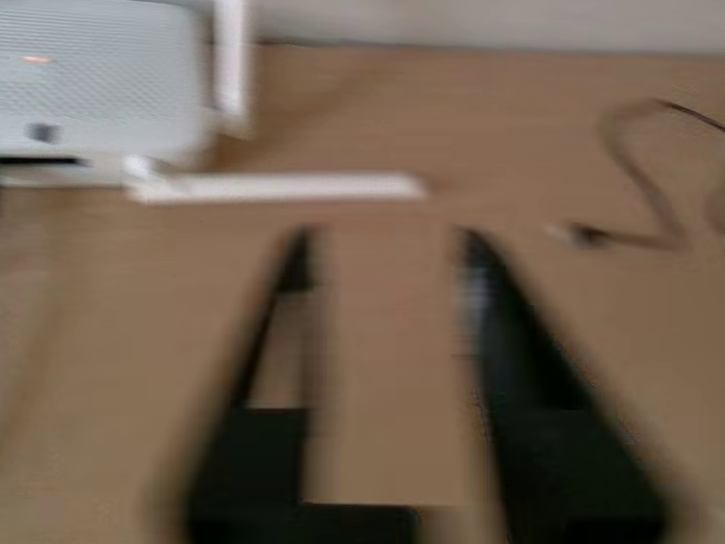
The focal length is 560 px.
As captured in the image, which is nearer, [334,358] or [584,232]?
[334,358]

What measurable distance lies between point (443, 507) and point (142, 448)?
0.145m

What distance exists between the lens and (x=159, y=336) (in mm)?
282

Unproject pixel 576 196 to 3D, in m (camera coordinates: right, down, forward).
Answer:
(0.155, -0.055, 0.410)

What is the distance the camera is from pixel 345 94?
404mm

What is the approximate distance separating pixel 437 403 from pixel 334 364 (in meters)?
0.059

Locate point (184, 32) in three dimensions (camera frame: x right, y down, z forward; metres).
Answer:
(-0.113, -0.153, 0.350)

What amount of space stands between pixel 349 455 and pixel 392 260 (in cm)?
11.9

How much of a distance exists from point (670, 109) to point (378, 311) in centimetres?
35.7

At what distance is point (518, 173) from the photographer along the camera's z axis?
0.406 m

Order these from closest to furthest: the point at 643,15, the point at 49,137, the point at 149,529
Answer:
the point at 149,529, the point at 49,137, the point at 643,15

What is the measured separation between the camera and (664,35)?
21.54 inches

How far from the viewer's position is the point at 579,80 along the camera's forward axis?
1.599 feet

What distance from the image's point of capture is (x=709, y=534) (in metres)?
0.301

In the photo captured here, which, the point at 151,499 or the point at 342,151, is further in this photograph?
the point at 342,151

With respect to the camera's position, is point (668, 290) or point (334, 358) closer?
point (334, 358)

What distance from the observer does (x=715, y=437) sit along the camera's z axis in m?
0.334

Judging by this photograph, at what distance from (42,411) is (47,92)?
0.569ft

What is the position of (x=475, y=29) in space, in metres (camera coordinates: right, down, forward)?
(0.095, -0.206, 0.476)

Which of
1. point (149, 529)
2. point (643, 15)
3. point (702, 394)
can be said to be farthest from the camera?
point (643, 15)

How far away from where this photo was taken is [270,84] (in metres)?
0.390

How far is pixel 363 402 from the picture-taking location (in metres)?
0.289

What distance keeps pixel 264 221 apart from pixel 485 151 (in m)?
0.178
